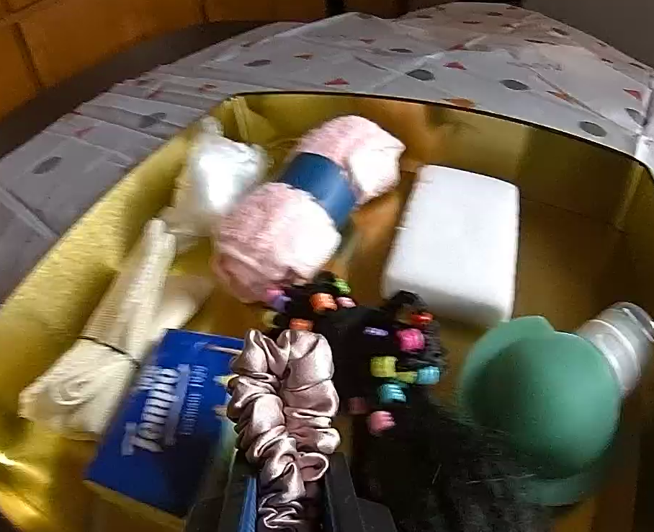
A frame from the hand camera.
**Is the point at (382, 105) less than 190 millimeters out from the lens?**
No

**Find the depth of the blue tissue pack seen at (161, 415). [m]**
0.14 meters or so.

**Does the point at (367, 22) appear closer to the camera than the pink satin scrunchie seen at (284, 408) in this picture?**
No

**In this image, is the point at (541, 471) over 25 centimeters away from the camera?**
No

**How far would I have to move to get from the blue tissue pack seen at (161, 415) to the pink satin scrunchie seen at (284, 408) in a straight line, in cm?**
Around 6 centimeters.

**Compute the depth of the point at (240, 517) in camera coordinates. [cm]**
Depth: 8 centimeters.

